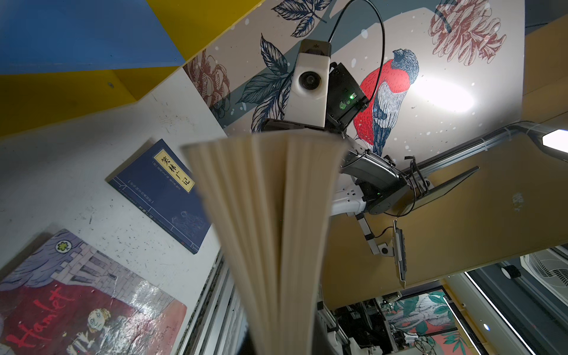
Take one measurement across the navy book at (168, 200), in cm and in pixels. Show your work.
Real size ≈ 18.7 cm
Edges: (135, 160), (202, 240)
Apparent size = √((202 - 135)² + (240 - 160)²) = 104 px
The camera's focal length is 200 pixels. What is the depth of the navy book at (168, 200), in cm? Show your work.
Distance from the camera = focal length × real size / apparent size = 200 × 18.7 / 104 = 36.0 cm
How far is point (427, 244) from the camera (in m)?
1.031
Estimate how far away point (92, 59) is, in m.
0.201
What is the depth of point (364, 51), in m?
0.625
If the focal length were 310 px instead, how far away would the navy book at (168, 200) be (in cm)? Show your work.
Distance from the camera = focal length × real size / apparent size = 310 × 18.7 / 104 = 55.7 cm
